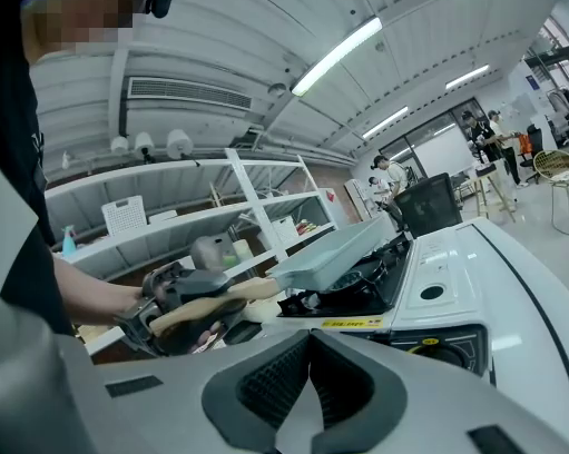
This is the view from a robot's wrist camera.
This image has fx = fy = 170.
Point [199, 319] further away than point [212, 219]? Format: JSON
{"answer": false}
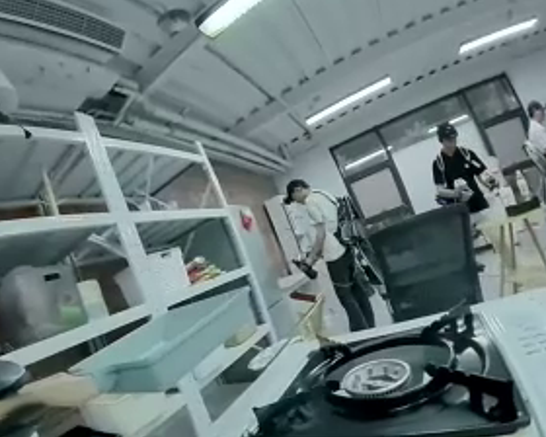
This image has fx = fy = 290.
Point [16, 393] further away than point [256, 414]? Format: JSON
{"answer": false}
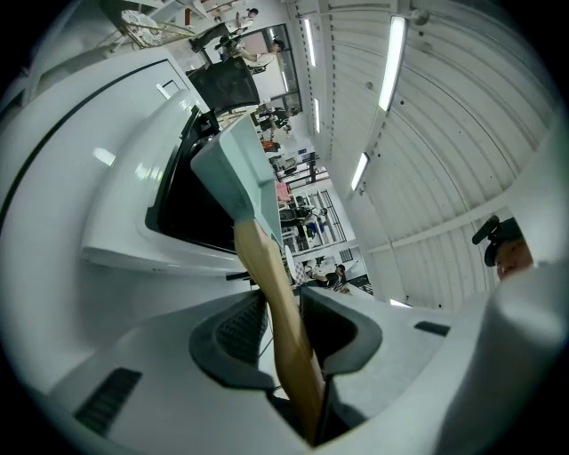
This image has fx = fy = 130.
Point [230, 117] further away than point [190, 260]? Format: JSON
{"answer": true}
